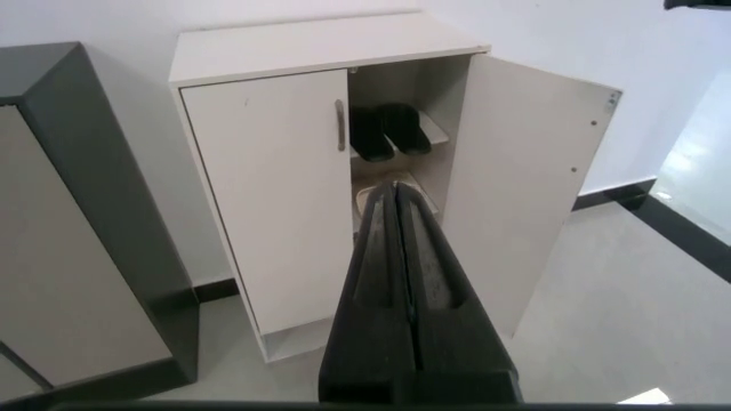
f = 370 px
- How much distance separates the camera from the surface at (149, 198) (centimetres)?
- Somewhere near 95.7 cm.
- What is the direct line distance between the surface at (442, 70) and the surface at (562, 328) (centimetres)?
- Estimated: 91.3 cm.
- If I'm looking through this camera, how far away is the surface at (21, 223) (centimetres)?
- Roughly 62.9 cm.
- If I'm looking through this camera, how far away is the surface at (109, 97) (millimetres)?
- It's about 820 mm away.
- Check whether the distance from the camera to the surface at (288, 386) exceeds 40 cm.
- Yes
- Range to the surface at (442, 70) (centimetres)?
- 83.4 cm from the camera.
